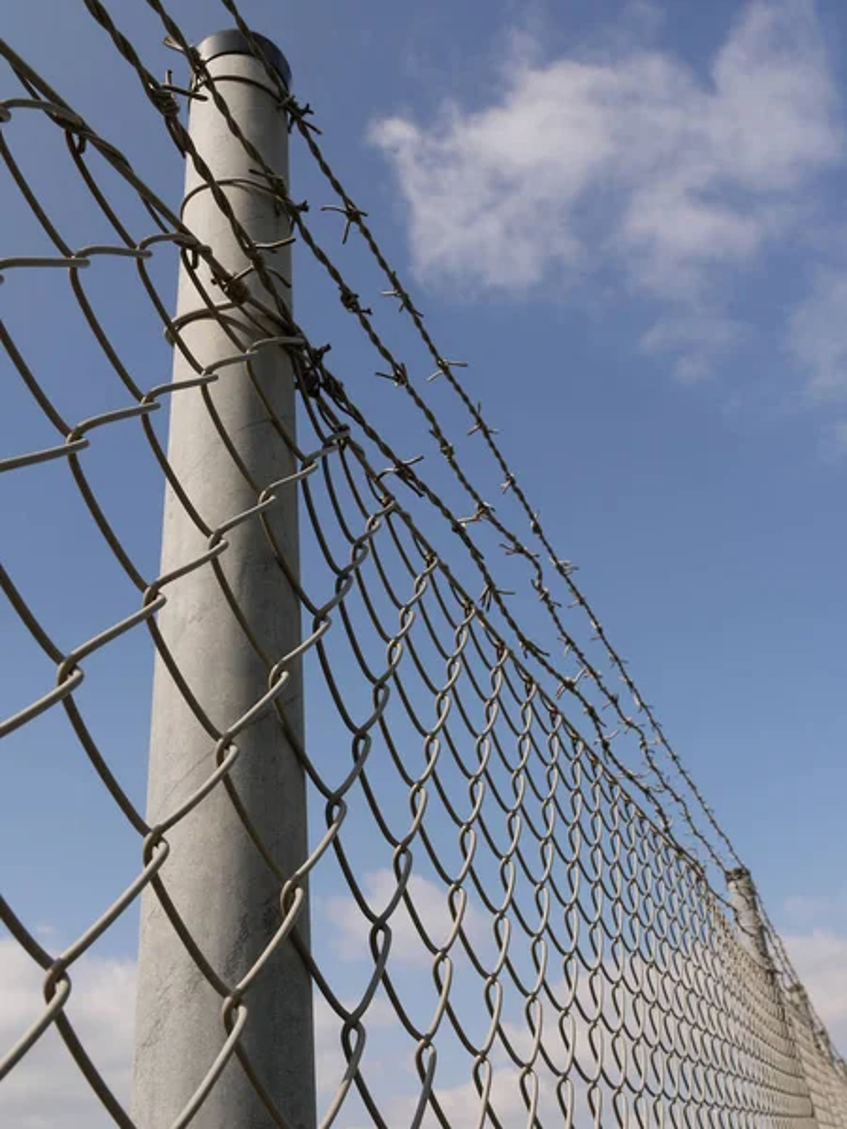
**Question:** Tell me how far into the scene the metal post cap at (x=243, y=47) sits, measured from the camera. Report lengths in centimeters.
**Answer:** 110.1 cm

**Question:** Please tell me the depth of the surface at (x=268, y=516) as seen from the camera. Report lengths in centimeters.
**Answer:** 100.8 cm

**Question:** From where this photo was taken, how far away is the surface at (x=238, y=836) (centimeters)?
**Answer:** 94.9 cm

**Question:** What's the depth to the surface at (x=251, y=591) (centimeters)?
**Answer:** 99.2 cm

